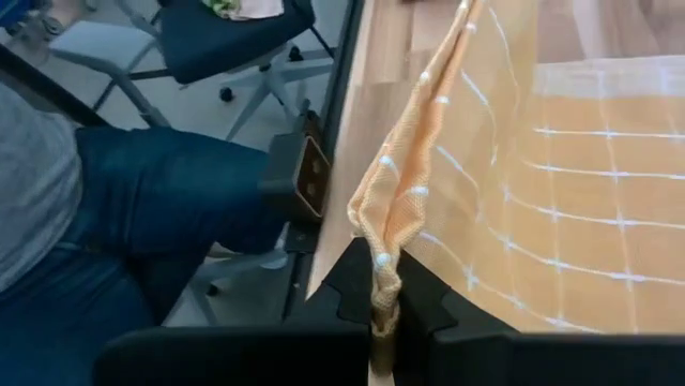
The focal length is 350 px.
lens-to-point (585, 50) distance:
259 millimeters
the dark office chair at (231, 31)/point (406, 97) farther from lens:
the dark office chair at (231, 31)
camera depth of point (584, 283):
181 millimeters
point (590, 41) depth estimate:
263 millimeters
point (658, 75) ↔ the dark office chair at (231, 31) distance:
1097 millimeters
